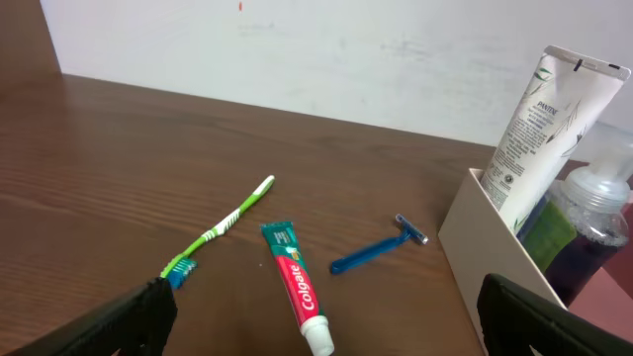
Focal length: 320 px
Point 3,44 is how far from the camera? Reply in plain English.
That's 51.8 cm.
For point 170,131 and point 497,271, how much farther from the camera is the first? Reply in plain English.
Something like 23.7 cm.
Farther one, point 430,250 or point 615,234? Reply in plain English.
point 430,250
So which is further, point 584,323 or point 592,268? Reply in plain English.
The farther one is point 592,268.
Next, the distance between point 430,250 and point 3,44. Reply in plain English.
It's about 72.1 cm.
Determine the distance from point 615,234 to point 592,268. Reply in plain English.
Looks like 3.5 cm.
